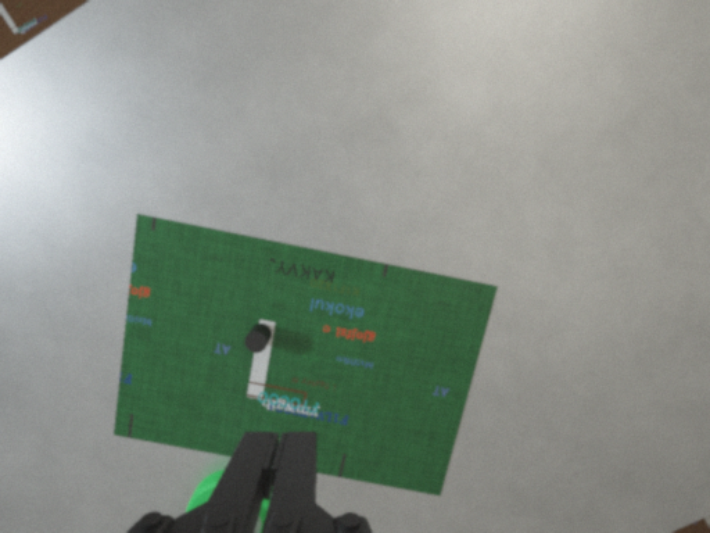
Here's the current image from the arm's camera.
* **camera-to-surface at <609, 500> distance (m):** 0.48
* **foreground pick, the surface at <118, 400> vs the surface at <591, 21>:** surface at <591, 21>
* **the cap at <258, 337> distance to camera (m):** 0.43
* **the surface at <393, 9> camera depth (m):** 0.39
* **the surface at <662, 294> z-depth (m):** 0.44
